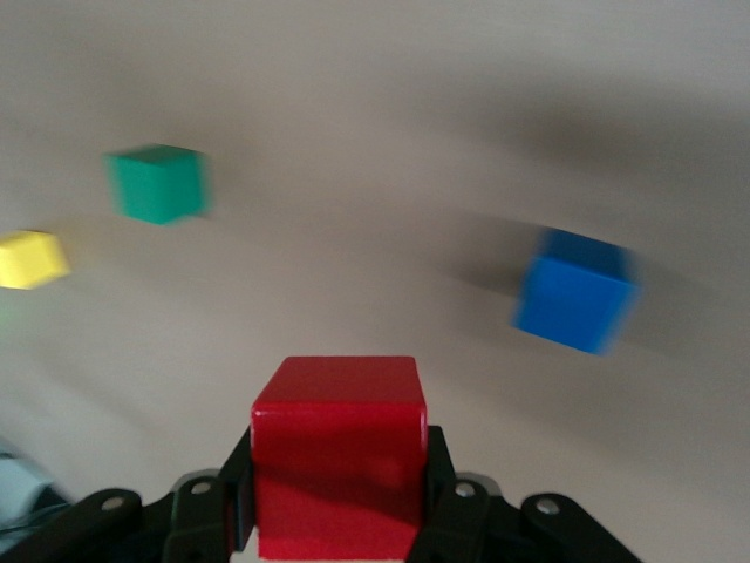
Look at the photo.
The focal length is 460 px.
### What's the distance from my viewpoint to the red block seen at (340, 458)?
Depth: 0.134 m.

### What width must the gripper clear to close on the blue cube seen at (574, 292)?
Around 0.054 m, I'd say.

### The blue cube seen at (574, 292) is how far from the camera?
Depth: 0.244 m.

